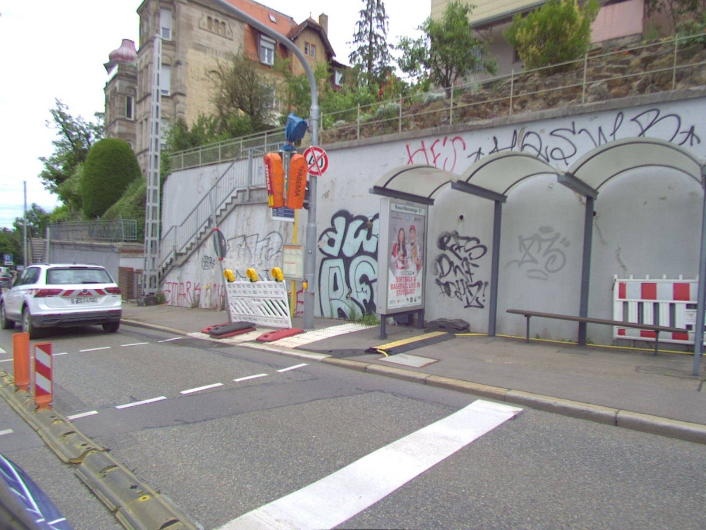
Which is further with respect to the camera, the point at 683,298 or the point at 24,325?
the point at 24,325

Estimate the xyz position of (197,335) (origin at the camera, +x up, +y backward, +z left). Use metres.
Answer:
(-1.51, -9.82, 3.40)

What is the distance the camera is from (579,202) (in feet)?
23.7

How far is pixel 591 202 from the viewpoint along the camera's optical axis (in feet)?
22.1

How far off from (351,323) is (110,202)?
18563mm

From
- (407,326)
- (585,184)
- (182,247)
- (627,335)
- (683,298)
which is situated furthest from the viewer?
(182,247)

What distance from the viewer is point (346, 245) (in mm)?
10456

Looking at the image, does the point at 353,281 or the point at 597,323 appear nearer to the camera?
the point at 597,323

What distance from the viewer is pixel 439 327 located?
324 inches

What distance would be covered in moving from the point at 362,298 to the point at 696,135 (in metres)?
6.63

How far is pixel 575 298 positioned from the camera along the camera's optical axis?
7.17m

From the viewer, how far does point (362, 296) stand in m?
10.1

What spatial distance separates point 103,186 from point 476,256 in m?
21.4

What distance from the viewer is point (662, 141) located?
497 cm

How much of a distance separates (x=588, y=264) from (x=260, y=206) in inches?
345

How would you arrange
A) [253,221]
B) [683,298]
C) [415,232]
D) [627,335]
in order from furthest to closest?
[253,221] → [415,232] → [627,335] → [683,298]

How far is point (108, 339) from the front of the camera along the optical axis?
32.8 feet

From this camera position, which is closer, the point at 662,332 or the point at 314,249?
the point at 662,332

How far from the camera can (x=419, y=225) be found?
851 cm

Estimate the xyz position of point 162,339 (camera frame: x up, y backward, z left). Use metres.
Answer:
(-1.60, -9.90, 4.19)

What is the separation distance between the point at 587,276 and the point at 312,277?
20.9 feet

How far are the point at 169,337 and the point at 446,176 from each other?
705 cm

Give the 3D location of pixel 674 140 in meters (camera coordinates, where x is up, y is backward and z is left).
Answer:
(1.34, -4.73, -3.55)
